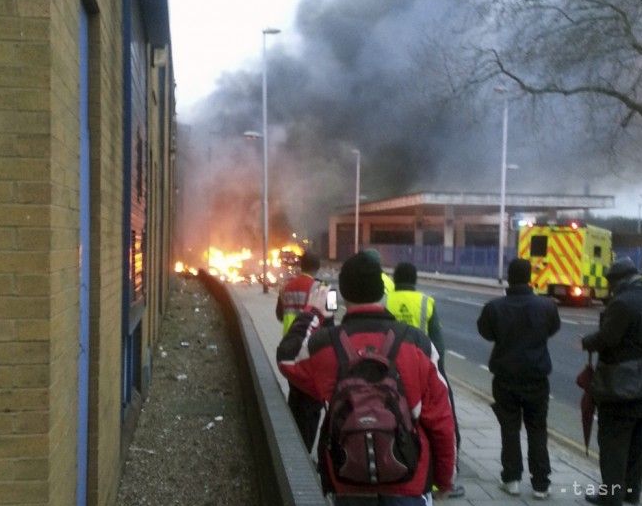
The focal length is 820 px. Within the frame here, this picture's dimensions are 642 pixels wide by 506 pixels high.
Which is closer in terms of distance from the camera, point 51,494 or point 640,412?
point 51,494

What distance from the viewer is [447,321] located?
17.7 m

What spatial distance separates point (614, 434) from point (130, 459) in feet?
11.0

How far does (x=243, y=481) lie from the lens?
18.2 ft

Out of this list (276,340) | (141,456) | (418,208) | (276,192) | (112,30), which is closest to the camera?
(112,30)

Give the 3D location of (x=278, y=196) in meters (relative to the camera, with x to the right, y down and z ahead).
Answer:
(-2.01, -2.67, 38.78)

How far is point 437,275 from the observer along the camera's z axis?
40720 mm

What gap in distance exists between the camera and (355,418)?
2463mm

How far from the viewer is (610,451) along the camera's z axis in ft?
15.9

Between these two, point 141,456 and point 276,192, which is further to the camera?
point 276,192

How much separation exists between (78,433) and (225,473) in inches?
97.3

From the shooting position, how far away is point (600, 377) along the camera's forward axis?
482 cm

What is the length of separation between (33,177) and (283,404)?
119 inches

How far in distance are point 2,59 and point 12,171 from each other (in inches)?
13.2

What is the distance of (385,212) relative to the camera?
2174 inches

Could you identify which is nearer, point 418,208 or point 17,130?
point 17,130

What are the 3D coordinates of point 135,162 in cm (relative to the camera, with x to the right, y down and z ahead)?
(-145, -71, 641)

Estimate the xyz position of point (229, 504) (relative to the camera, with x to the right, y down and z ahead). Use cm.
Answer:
(-57, 158, 514)

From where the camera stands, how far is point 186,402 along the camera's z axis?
8.09 metres

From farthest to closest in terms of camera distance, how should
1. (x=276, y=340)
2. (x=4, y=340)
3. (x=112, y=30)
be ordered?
(x=276, y=340)
(x=112, y=30)
(x=4, y=340)

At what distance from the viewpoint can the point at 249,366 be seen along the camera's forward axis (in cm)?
721

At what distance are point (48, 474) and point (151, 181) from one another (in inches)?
305

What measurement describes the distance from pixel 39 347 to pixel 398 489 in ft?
3.92
